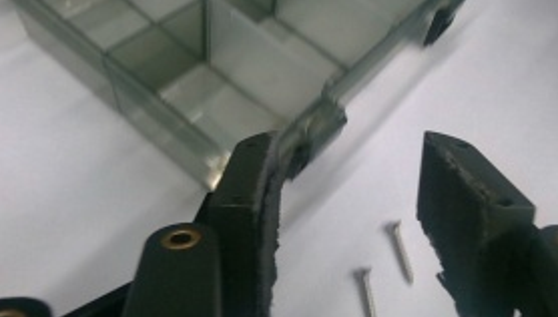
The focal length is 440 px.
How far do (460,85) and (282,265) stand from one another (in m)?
0.140

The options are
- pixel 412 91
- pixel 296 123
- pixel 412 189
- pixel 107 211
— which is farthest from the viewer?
pixel 412 91

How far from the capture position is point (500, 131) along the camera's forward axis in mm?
215

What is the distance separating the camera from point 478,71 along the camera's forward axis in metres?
0.234

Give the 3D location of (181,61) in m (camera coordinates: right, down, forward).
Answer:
(-0.042, -0.042, 0.191)

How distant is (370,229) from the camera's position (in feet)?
0.585

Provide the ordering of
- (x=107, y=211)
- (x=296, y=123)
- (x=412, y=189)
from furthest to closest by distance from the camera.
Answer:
(x=412, y=189)
(x=107, y=211)
(x=296, y=123)

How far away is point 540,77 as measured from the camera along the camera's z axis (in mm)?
240

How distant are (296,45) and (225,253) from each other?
165 millimetres

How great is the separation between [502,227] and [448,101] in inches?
6.45

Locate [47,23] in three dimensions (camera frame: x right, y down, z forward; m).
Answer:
(-0.083, -0.049, 0.161)

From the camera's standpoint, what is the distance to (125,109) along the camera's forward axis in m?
0.174

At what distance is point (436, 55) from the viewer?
0.236m

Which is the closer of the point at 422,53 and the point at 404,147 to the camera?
the point at 404,147

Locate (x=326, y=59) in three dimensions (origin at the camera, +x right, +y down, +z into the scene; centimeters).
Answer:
(2.4, -5.1, 22.0)

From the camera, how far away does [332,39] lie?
0.211m

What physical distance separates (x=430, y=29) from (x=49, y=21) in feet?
0.577

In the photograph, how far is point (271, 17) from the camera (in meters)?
0.226

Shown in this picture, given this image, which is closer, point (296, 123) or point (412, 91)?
point (296, 123)

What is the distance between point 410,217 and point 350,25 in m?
0.092

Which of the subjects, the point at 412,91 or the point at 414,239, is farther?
the point at 412,91

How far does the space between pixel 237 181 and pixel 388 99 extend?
0.152 metres

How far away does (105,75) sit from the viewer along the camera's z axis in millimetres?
157
